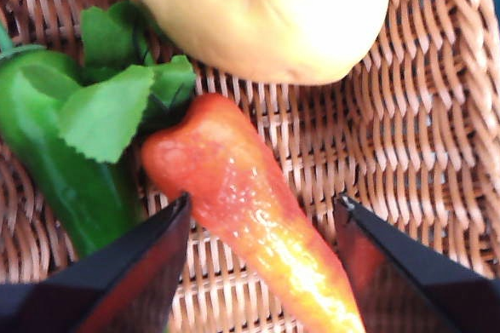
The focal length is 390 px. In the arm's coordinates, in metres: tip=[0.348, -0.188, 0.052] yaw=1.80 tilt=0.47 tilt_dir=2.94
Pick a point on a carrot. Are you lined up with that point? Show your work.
Carrot: at (250, 206)
Going straight down, the gripper lands at: (246, 197)
Error right in the image: about -0.006 m
Error up in the image: about 0.001 m
Image right, in the arm's axes = (cos(yaw), sin(yaw)) = (cos(1.80), sin(1.80)) = (-0.227, 0.974)
Image up, in the arm's axes = (-sin(yaw), cos(yaw)) = (-0.974, -0.227)
Move = error right * image right + error up * image up = -0.006 * (-0.227, 0.974) + 0.001 * (-0.974, -0.227) = (0.000, -0.006) m
Goal = tip + move = (0.348, -0.188) + (0.000, -0.006) = (0.348, -0.194) m
Length of the move = sqrt(0.000^2 + (-0.006)^2) = 0.006 m
Lined up (within 0.02 m)? 0.006 < 0.02, so yes
